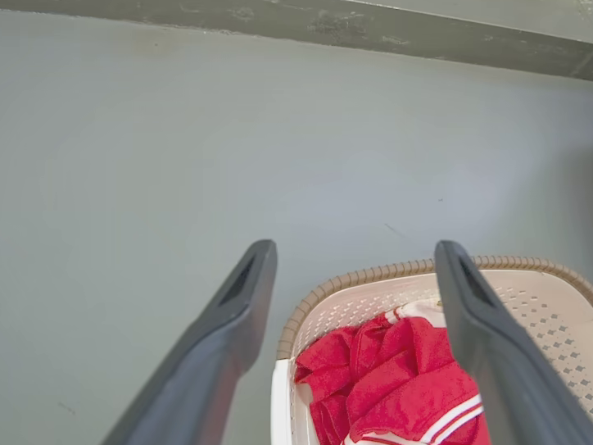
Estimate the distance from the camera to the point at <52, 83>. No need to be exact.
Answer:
50cm
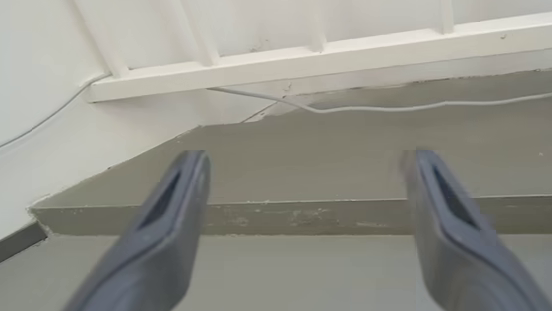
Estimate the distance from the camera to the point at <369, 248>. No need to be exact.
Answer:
74cm
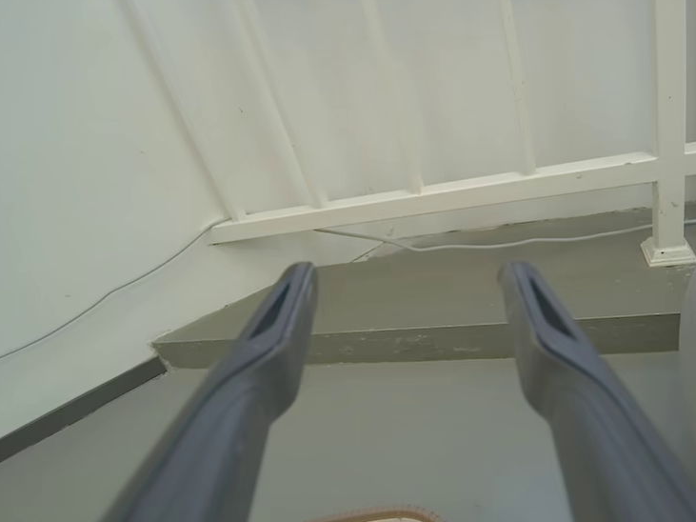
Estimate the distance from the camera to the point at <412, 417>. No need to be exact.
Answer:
72cm
